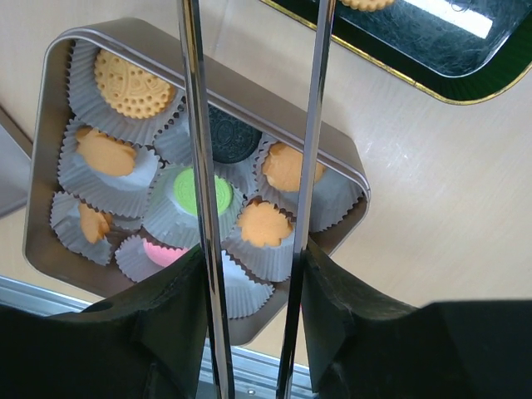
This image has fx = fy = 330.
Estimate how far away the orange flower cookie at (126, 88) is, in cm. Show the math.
Real span ≈ 4.5 cm
Opposite edges: (95, 72), (164, 108)
Span in the image = √((164 - 95)² + (108 - 72)²) = 78 px
Distance from the camera = focal length · real span / span in the image = 330 · 4.5 / 78 = 19.0 cm
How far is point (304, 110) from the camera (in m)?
0.215
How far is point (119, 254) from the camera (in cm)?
26.6
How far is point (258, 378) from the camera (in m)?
0.397
